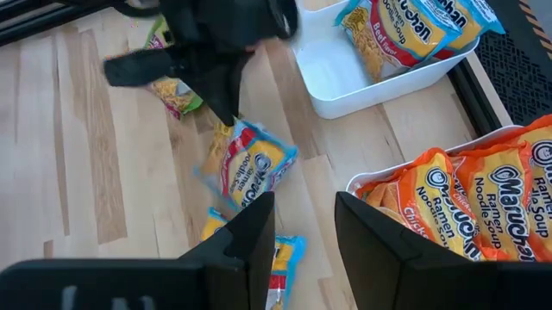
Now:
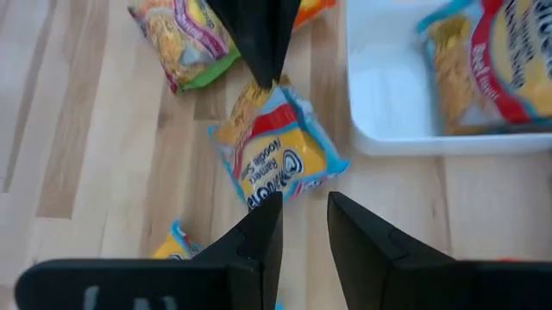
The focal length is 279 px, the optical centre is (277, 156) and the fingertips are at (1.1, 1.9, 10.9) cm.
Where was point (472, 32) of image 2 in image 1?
[369, 17]
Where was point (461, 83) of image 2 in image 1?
[373, 50]
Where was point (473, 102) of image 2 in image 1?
[384, 60]
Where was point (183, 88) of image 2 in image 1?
[183, 112]
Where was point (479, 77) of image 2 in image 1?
[382, 43]
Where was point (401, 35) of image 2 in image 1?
[326, 31]
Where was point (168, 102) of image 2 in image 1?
[174, 127]
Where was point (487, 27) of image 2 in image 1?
[376, 12]
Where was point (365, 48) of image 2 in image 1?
[306, 46]
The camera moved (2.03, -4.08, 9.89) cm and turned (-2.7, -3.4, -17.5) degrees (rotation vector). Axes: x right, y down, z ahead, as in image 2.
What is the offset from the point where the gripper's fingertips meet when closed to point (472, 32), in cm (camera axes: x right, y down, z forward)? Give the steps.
Match in image 1: (369, 17)
Lens distortion: small
Without the rotation = (369, 17) rotated by (2.7, 3.4, 17.5) degrees = (432, 35)
Disparity in x = 432 - 472 = -40 px
Pixels from centre = 432 - 277 = 155 px
Depth = (focal length × move right - pixels from centre × move ahead) / disparity = (279 × 2.03 - 155 × 9.89) / (-40) = (566.37 - 1532.95) / (-40) = -966.58 / (-40) = 24.2 cm
Right of the camera ≈ 17.1 cm
Down from the camera ≈ -11.0 cm
From the fingertips = (right, down, depth) - fingertips = (17.1, -11.0, 24.2) - (1.1, 1.9, 10.9) = (16.0, -12.9, 13.3) cm
Between the fingers? no
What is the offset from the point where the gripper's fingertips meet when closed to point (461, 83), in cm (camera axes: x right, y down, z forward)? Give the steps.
Match in image 1: (373, 50)
Lens distortion: small
Without the rotation = (373, 50) rotated by (2.7, 3.4, 17.5) degrees = (424, 70)
Disparity in x = 424 - 461 = -37 px
Pixels from centre = 424 - 277 = 147 px
Depth = (focal length × move right - pixels from centre × move ahead) / disparity = (279 × 2.03 - 147 × 9.89) / (-37) = (566.37 - 1453.83) / (-37) = -887.46 / (-37) = 24.0 cm
Right of the camera ≈ 16.0 cm
Down from the camera ≈ -6.4 cm
From the fingertips = (right, down, depth) - fingertips = (16.0, -6.4, 24.0) - (1.1, 1.9, 10.9) = (14.9, -8.3, 13.1) cm
Between the fingers? no
